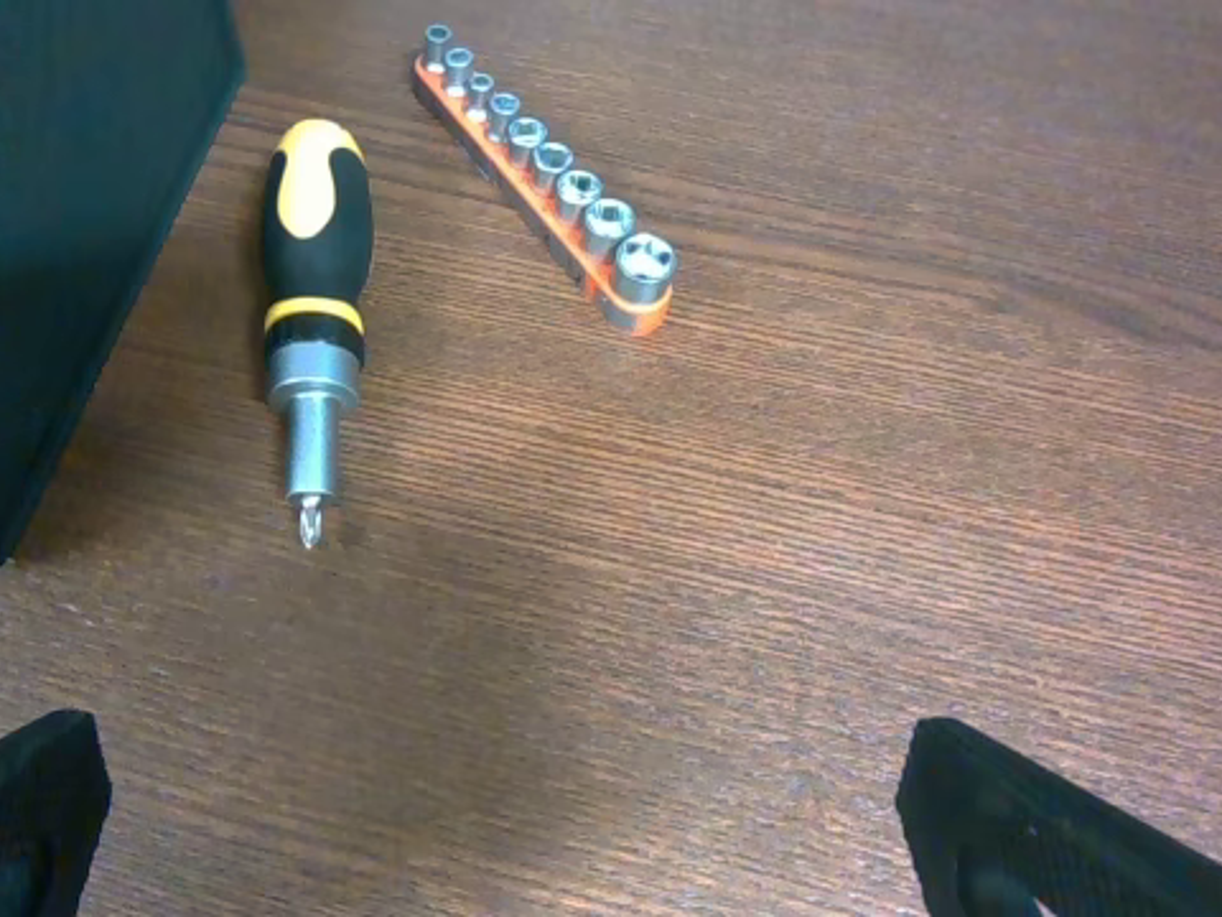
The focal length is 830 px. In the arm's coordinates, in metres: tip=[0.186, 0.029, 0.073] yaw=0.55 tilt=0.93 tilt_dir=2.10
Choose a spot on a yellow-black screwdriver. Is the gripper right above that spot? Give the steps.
Yellow-black screwdriver: pixel (319, 202)
Spot straight below the gripper: (487, 824)
Error right in the image: about -0.045 m
Error up in the image: about 0.140 m
Image right, in the arm's axes = (cos(yaw), sin(yaw)) = (cos(0.55), sin(0.55)) = (0.853, 0.523)
Image up, in the arm's axes = (-sin(yaw), cos(yaw)) = (-0.523, 0.853)
Move = error right * image right + error up * image up = -0.045 * (0.853, 0.523) + 0.140 * (-0.523, 0.853) = (-0.112, 0.096) m
Target = tip + move = (0.186, 0.029) + (-0.112, 0.096) = (0.074, 0.125) m
Length of the move = sqrt((-0.112)^2 + 0.096^2) = 0.148 m
Lined up (within 0.02 m)? 0.148 >= 0.02, so no
